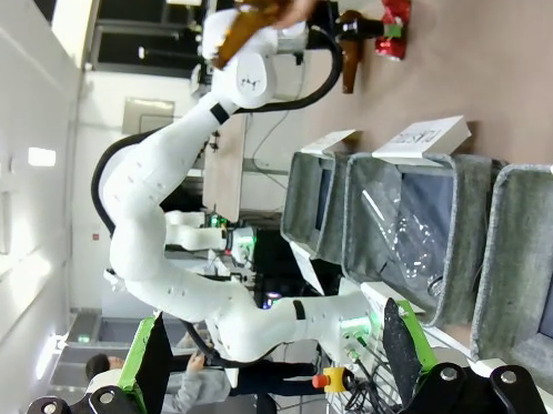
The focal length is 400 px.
### How much farther from the viewer is the point at (311, 260) than the CAN basket located at (525, 273)?
Options: 37.9 inches | 8.1 inches | 17.5 inches
17.5 inches

### Which one's nearer, the point at (159, 170) or the point at (259, 220)?
Options: the point at (259, 220) | the point at (159, 170)
the point at (159, 170)

### Can you tell me which is farther away, the point at (436, 108) or the point at (119, 343)?
Options: the point at (436, 108) | the point at (119, 343)
the point at (119, 343)

### The red can located at (393, 24) is how far from the camera?
Options: 45.7 inches | 26.9 inches
26.9 inches

